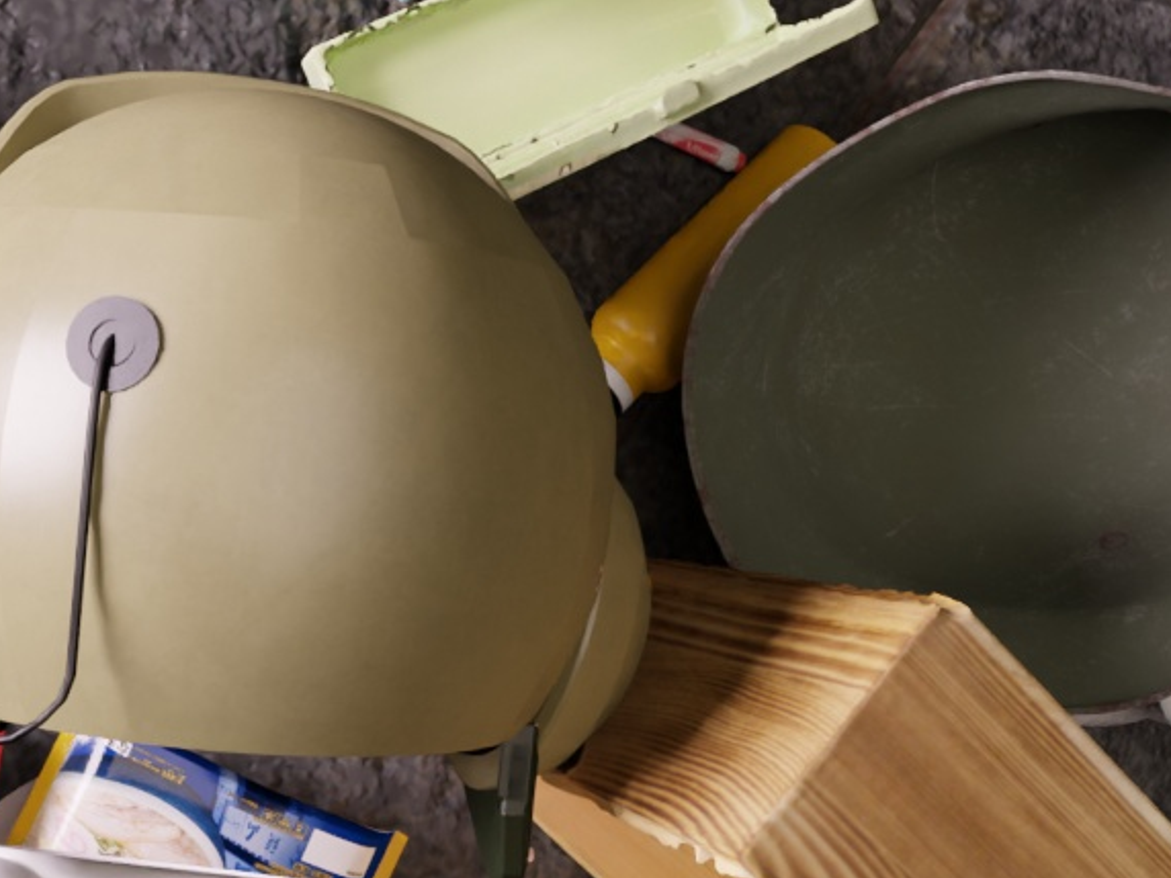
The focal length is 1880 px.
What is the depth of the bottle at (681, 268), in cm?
74.2
